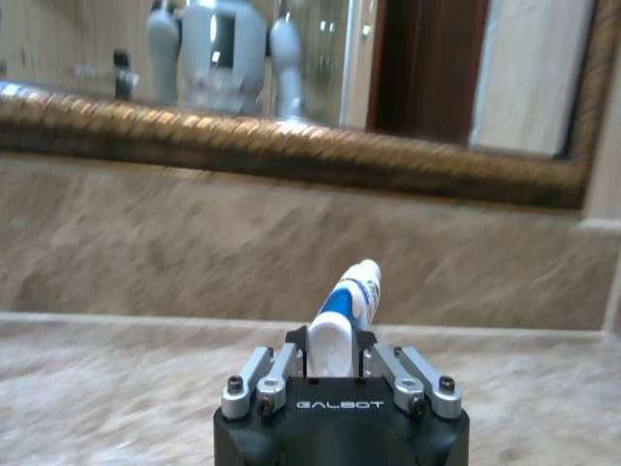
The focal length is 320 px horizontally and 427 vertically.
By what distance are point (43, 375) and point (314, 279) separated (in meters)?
0.265

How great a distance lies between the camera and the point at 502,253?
416 mm

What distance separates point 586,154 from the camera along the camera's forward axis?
1.306 ft

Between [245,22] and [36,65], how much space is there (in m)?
1.717

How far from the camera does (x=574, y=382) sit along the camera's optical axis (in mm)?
351

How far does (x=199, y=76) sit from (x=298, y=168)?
0.864 metres

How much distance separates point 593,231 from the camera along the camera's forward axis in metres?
0.431

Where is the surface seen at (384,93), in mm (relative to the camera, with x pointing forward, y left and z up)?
(1499, -340, 521)

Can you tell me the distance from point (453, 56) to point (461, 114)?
18.1cm

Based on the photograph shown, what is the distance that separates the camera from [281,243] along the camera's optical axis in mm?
370

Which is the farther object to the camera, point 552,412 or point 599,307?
point 599,307

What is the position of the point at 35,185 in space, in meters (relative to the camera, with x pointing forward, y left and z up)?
(0.322, 0.284, 0.041)

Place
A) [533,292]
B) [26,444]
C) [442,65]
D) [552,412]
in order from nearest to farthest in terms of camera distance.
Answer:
[26,444], [552,412], [533,292], [442,65]

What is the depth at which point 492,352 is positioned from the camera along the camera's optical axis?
1.268 feet

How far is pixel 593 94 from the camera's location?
0.386 m

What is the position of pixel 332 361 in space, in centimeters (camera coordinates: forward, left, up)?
(20.1, -1.2, -5.8)

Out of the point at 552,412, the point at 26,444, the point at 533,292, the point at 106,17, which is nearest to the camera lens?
the point at 26,444

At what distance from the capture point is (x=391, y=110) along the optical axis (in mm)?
1517

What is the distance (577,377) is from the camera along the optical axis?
1.186ft

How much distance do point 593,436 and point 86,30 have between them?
3.126 metres

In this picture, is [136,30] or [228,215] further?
[136,30]

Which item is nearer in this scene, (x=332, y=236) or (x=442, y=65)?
(x=332, y=236)

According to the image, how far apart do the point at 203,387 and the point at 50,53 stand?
2.577 meters
